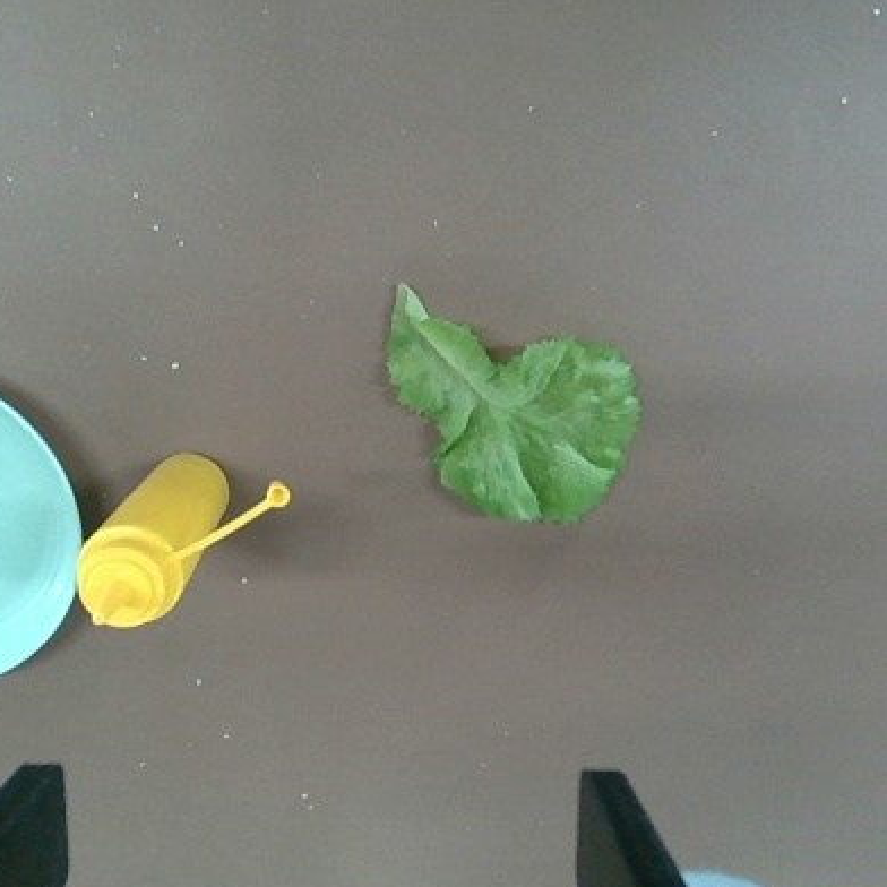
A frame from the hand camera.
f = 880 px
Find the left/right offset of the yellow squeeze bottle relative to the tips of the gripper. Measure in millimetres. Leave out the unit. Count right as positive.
-95
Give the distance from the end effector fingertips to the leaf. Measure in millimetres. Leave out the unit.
371
